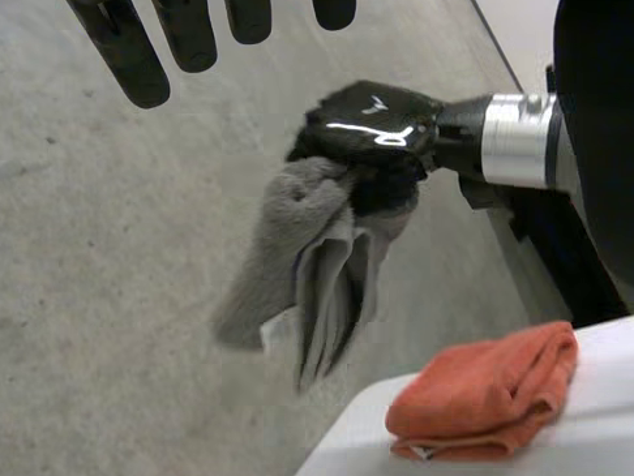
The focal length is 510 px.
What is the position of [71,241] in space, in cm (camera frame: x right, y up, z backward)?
(-31.7, -0.5, -67.9)

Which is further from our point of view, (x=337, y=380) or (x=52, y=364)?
(x=337, y=380)

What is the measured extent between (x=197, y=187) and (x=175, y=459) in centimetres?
41.4

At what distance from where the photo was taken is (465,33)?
7.239 feet

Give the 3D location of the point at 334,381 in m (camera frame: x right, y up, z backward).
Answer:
(0.032, -0.256, -0.920)

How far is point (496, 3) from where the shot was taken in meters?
2.32

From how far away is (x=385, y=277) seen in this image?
113.9cm

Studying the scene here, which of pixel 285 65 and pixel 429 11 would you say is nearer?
pixel 285 65

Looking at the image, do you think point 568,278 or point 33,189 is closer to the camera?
point 33,189

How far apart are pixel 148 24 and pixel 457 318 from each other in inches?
37.96

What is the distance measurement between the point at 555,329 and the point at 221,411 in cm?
46.8

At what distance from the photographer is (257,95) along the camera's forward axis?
1.05 meters

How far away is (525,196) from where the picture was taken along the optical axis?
1.77 metres

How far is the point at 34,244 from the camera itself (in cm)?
64.8

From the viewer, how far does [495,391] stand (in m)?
0.54

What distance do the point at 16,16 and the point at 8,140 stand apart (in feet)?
0.67

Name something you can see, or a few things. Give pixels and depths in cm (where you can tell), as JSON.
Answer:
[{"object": "folded orange towel", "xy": [489, 395], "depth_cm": 54.2}, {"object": "grey towel", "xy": [309, 270]}]

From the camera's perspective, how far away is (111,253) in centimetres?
71.4
